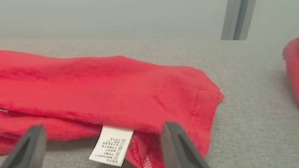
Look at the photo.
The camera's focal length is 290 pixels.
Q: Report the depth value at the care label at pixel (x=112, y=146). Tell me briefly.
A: The care label at pixel (x=112, y=146) sits about 20.4 centimeters away.
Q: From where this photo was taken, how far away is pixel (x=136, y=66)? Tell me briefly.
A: It's about 31.4 centimeters away.
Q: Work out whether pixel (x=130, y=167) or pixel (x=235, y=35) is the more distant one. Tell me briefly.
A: Pixel (x=235, y=35) is the farther one.
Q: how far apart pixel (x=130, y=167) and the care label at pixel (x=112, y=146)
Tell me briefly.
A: It comes to 2.5 centimeters.
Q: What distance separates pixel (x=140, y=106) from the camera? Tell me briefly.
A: Looks like 23.0 centimeters.
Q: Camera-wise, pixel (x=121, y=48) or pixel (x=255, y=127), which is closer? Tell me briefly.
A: pixel (x=255, y=127)
